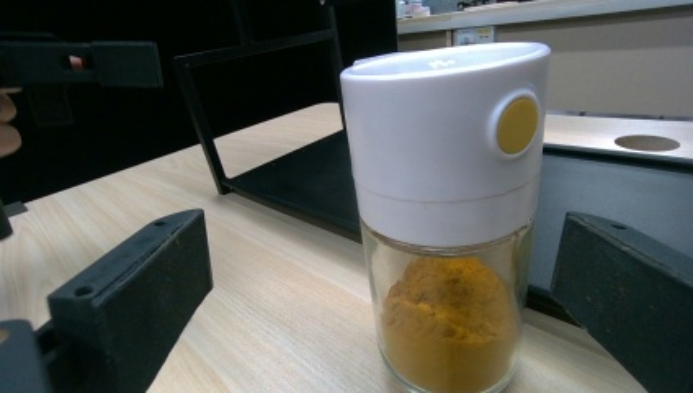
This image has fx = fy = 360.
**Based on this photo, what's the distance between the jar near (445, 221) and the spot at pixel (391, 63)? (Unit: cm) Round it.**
6 cm.

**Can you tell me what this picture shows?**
A clear glass jar of orange-yellow powder with a white top stands on a light wooden table between two dark gripper jaws, with a black frame and tray behind it.

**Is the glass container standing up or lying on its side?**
It is standing upright.

